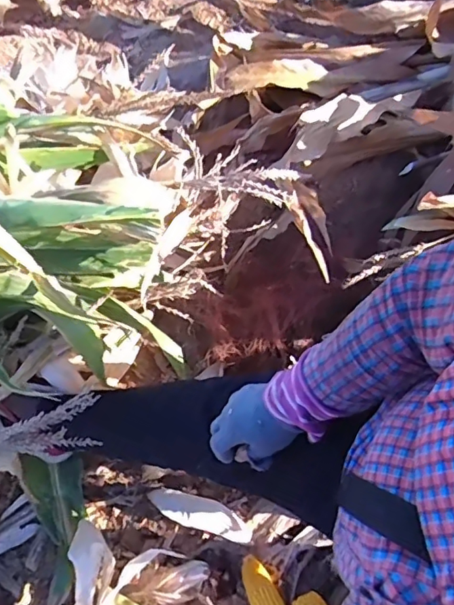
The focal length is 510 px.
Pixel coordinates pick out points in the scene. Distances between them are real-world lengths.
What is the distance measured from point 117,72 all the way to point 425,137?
0.691 meters

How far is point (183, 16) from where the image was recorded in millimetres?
1564

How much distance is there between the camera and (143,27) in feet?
5.045

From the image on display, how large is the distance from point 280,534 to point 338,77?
104.0 cm

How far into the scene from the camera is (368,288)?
0.957 meters

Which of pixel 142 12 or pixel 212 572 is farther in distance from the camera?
pixel 142 12

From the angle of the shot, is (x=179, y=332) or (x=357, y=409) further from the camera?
(x=179, y=332)

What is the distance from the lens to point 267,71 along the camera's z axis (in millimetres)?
1215

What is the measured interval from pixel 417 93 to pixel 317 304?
1.897 feet

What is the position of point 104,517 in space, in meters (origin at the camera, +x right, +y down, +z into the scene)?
(-0.217, 0.383, 0.927)

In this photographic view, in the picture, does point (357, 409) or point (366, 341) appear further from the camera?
point (357, 409)

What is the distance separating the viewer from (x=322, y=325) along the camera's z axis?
0.991 m

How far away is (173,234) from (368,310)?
1.304 feet

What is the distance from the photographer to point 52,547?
0.907m

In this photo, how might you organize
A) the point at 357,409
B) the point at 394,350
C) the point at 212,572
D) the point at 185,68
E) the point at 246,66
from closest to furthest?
the point at 394,350 → the point at 357,409 → the point at 212,572 → the point at 246,66 → the point at 185,68

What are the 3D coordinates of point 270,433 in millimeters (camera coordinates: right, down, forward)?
(52, 154, 601)

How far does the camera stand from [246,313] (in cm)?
97.4

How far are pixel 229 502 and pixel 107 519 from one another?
221 millimetres

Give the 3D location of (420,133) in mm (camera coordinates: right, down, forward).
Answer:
(409, -356, 1064)

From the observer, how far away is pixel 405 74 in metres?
1.243

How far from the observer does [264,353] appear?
3.122 feet

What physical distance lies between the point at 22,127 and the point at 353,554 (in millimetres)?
904

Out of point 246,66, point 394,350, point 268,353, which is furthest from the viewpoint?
point 246,66
